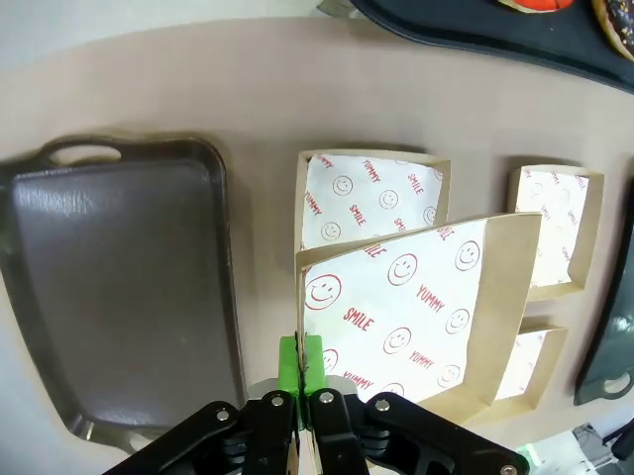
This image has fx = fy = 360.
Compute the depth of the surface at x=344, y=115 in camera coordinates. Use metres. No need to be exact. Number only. 0.30
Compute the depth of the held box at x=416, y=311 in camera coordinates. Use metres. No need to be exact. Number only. 0.18
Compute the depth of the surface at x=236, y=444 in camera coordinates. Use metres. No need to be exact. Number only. 0.09
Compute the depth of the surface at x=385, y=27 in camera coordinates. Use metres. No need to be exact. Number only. 0.27
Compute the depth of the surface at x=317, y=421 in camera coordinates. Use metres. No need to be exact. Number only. 0.09
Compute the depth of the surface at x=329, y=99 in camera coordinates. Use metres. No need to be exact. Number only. 0.30
